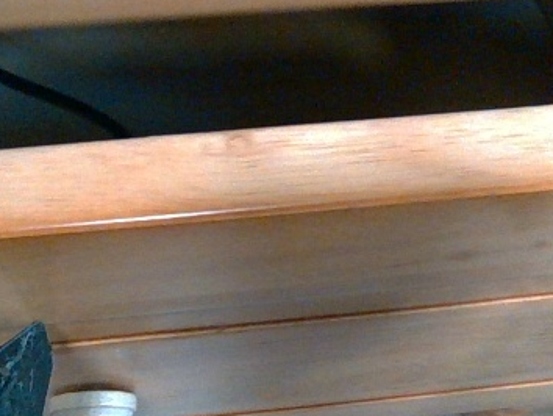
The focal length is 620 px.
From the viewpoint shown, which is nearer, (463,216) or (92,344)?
(463,216)

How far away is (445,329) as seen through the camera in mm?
122

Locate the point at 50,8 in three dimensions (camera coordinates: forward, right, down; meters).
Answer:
(0.086, -0.032, -0.028)

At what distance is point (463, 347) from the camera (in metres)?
0.14

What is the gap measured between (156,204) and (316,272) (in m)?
0.03

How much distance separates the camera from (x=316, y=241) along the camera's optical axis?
8.4 centimetres

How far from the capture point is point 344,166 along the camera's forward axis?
3.18 inches

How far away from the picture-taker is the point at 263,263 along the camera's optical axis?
0.285 ft

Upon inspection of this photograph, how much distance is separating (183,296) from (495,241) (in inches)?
1.85

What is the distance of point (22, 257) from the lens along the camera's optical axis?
0.266ft

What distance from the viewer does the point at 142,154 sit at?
0.265 feet

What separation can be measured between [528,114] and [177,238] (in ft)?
0.17

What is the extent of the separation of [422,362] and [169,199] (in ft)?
0.28

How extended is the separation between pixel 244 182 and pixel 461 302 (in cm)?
5.2

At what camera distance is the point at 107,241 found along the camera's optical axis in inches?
3.12

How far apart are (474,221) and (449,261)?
1.1cm

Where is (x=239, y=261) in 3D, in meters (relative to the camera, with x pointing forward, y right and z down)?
(0.086, -0.005, 0.007)

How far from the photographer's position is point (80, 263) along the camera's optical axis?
0.08 metres

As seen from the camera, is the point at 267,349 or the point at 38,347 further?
the point at 267,349

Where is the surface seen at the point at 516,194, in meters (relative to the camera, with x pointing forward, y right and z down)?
(0.082, 0.031, -0.002)
